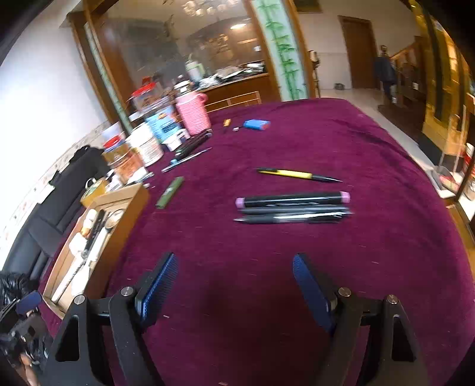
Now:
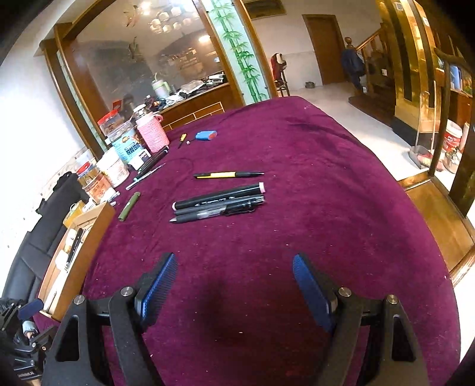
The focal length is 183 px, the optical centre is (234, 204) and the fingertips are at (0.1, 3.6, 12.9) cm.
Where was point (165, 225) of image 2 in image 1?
[227, 223]
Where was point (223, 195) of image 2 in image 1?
[303, 199]
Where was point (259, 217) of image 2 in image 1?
[345, 229]
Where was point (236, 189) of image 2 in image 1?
[315, 194]
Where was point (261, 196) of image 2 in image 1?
[345, 207]
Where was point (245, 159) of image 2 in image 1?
[311, 160]
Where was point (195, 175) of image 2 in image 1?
[257, 168]
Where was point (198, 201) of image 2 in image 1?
[272, 201]
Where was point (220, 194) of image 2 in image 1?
[298, 197]
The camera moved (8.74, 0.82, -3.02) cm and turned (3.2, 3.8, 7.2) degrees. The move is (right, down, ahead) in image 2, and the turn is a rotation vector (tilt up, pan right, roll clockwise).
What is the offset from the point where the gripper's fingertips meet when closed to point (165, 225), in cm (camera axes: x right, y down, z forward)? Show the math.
Same point in image 1: (227, 223)
Lens distortion: too large to triangulate
Estimated depth: about 27.4 cm
Right of the camera: about -11.0 cm
Down from the camera: about 3.3 cm
Offset = (right, down, depth) - fingertips = (-11.0, 3.3, 27.4) - (0.1, 3.6, 12.9) = (-11.1, -0.3, 14.5) cm
Between the fingers? no
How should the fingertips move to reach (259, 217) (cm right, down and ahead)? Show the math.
Same point in image 1: (345, 229)
Lens distortion: too large to triangulate
Estimated depth: about 21.9 cm
Right of the camera = (x - centre x) * depth / focal length = (259 - 234) * 21.9 / 183 = 3.0 cm
Down from the camera = (y - centre y) * depth / focal length = (217 - 204) * 21.9 / 183 = 1.6 cm
Offset = (right, down, depth) - fingertips = (3.0, 1.6, 21.9) - (0.1, 3.6, 12.9) = (2.9, -2.0, 9.0) cm
Between the fingers? no
